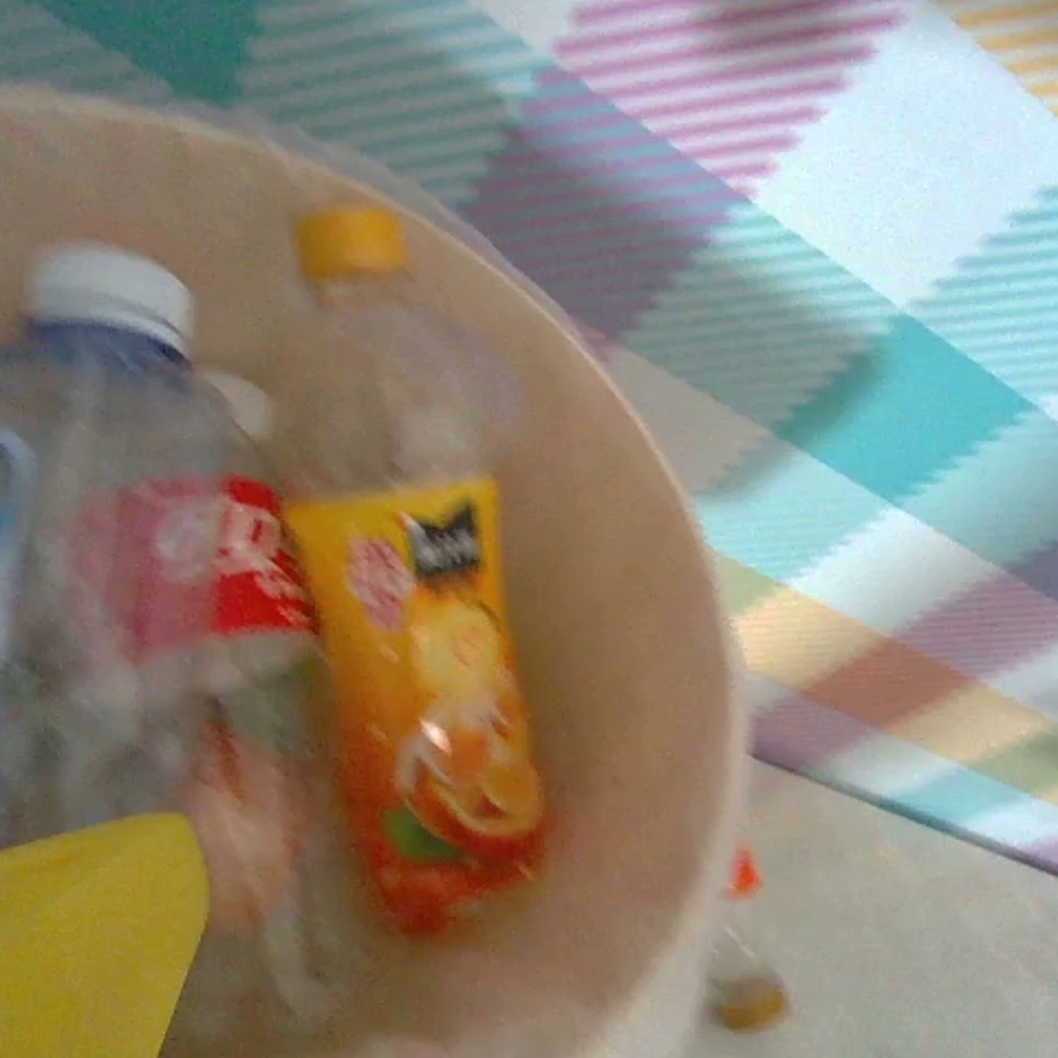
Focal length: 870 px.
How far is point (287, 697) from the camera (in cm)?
23.2
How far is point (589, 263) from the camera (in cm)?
35.6
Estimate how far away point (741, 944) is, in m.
0.564
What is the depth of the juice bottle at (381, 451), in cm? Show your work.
True size ~ 20.3 cm
Opposite edges: (332, 208), (472, 901)
Size in pixels = sqrt((472 - 332)**2 + (901 - 208)**2) = 707 px
Depth = focal length * true size / size in pixels = 870 * 20.3 / 707 = 25.0 cm
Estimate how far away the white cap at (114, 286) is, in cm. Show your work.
True size ~ 1.7 cm
Opposite edges: (106, 323), (122, 252)
Size in pixels = sqrt((122 - 106)**2 + (323 - 252)**2) = 73 px
Depth = focal length * true size / size in pixels = 870 * 1.7 / 73 = 20.3 cm
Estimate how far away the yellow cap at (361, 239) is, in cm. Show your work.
True size ~ 2.8 cm
Opposite edges: (298, 245), (401, 236)
Size in pixels = sqrt((401 - 298)**2 + (245 - 236)**2) = 103 px
Depth = focal length * true size / size in pixels = 870 * 2.8 / 103 = 23.7 cm
